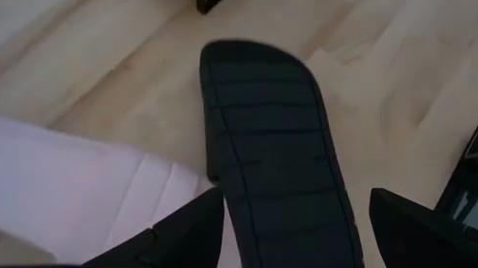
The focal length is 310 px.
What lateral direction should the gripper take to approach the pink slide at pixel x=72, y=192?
left
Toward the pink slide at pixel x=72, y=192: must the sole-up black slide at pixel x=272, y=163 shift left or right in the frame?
left
